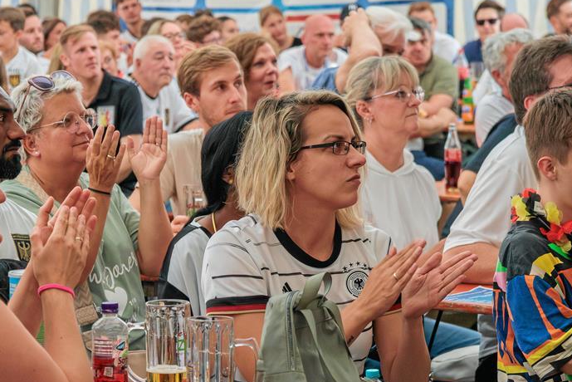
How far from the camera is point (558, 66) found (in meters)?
4.42

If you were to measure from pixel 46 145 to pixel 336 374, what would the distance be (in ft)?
5.20

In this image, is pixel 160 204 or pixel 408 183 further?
pixel 408 183

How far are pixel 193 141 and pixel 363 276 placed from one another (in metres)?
2.16

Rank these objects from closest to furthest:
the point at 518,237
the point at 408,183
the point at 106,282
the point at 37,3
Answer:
the point at 518,237, the point at 106,282, the point at 408,183, the point at 37,3

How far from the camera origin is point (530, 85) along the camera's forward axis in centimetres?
447

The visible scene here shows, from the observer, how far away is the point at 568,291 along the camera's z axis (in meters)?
3.01

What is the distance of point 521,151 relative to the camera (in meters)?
4.09

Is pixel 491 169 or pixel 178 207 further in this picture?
pixel 178 207

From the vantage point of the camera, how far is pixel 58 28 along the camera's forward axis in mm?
11386

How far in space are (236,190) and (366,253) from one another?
497mm

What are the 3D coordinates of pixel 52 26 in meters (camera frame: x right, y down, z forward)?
(-2.25, -1.59, 11.53)

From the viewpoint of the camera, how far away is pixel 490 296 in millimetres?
3771

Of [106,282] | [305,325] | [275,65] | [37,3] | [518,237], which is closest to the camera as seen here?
[305,325]

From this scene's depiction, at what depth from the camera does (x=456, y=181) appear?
254 inches

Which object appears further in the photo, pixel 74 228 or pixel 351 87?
pixel 351 87

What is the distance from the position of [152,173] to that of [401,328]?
50.6 inches

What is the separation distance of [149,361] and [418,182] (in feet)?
8.20

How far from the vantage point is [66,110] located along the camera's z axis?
3628 millimetres

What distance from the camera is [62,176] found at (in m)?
3.64

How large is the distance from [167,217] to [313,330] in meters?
1.73

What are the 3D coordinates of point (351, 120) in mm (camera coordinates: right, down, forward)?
(178, -190, 3227)

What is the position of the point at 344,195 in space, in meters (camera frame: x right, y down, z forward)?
(0.15, 0.01, 3.08)
